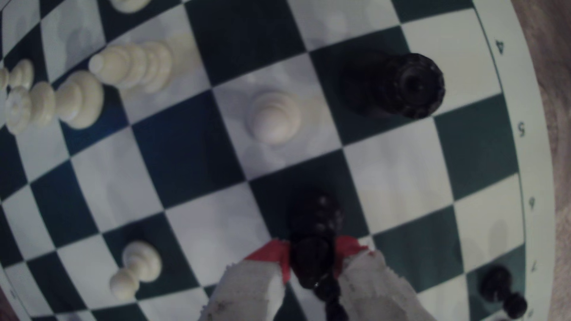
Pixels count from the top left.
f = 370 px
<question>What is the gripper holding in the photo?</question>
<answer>A black chess piece</answer>
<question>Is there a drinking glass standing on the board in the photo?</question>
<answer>No, there isn't</answer>
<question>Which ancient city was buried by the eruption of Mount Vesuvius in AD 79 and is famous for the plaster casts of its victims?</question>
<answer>Pompeii</answer>
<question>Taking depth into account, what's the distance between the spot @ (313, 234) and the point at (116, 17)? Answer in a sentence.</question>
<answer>As the crow flies, the spot @ (313, 234) to the point at (116, 17) is 115 mm.</answer>
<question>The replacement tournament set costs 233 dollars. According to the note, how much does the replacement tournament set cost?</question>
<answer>233 dollars</answer>
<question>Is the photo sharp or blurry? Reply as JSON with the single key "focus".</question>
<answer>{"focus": "blurry"}</answer>
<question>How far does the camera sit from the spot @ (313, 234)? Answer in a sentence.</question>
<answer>The spot @ (313, 234) lies at roughly 112 mm from the camera.</answer>
